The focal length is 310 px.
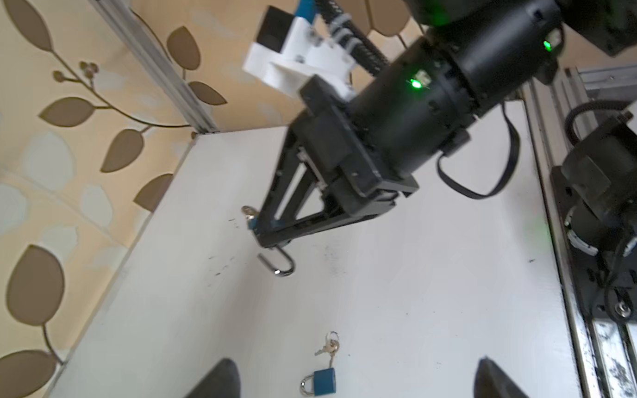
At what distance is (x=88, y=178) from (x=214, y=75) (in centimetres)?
30.9

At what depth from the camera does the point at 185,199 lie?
670 millimetres

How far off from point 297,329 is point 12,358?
1.409 ft

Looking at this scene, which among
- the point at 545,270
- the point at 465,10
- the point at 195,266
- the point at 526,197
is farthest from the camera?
the point at 195,266

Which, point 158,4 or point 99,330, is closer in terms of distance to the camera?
point 99,330

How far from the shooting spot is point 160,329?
1.673ft

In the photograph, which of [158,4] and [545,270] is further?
[158,4]

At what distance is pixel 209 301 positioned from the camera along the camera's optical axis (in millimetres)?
505

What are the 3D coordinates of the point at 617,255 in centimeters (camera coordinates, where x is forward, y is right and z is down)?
(27.7, 30.5, 5.4)

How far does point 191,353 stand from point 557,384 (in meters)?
0.455

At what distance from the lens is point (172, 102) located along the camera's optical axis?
775mm

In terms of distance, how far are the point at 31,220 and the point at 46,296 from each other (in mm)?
116

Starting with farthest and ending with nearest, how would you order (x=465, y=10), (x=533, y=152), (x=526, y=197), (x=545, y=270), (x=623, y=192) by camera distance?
(x=533, y=152) > (x=526, y=197) > (x=545, y=270) > (x=623, y=192) > (x=465, y=10)

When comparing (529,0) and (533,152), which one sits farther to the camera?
(533,152)

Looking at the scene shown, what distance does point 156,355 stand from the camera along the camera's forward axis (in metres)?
0.485

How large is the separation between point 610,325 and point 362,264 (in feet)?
0.943

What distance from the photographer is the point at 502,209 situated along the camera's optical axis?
0.401 meters

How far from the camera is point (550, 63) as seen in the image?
0.141 meters

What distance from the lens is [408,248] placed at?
1.389ft

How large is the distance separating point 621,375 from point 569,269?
0.348 ft

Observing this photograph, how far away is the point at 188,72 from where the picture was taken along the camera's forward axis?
0.747 m

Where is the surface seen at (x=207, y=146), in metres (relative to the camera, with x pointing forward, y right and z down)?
(0.753, -0.247, -0.113)

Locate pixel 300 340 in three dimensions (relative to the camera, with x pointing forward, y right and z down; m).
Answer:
(0.412, -0.020, 0.174)
